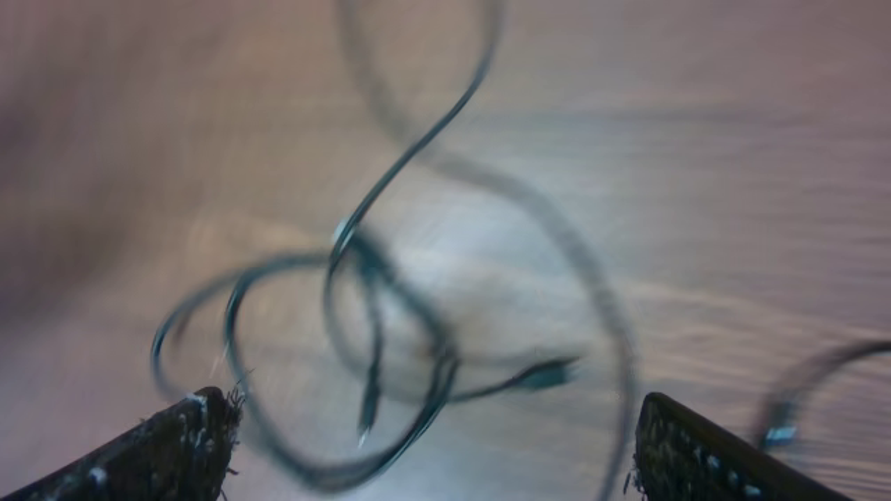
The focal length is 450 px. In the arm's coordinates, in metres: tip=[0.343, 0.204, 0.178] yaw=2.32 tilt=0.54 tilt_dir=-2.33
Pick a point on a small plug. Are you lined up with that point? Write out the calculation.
Small plug: at (549, 375)
Where the gripper would land: (453, 336)
Offset right in the picture ≈ 0.058 m
Offset up in the picture ≈ -0.023 m
Picture right, in the arm's axes = (cos(yaw), sin(yaw)) = (cos(2.32), sin(2.32)) = (-0.681, 0.732)
Picture up, in the arm's axes = (-sin(yaw), cos(yaw)) = (-0.732, -0.681)
Move = offset right * picture right + offset up * picture up = 0.058 * (-0.681, 0.732) + (-0.023) * (-0.732, -0.681) = (-0.023, 0.058) m
Target = tip + move = (0.343, 0.204) + (-0.023, 0.058) = (0.320, 0.262) m
Distance to move = sqrt((-0.023)^2 + 0.058^2) = 0.062 m
Lined up (within 0.02 m)? 0.062 >= 0.02, so no
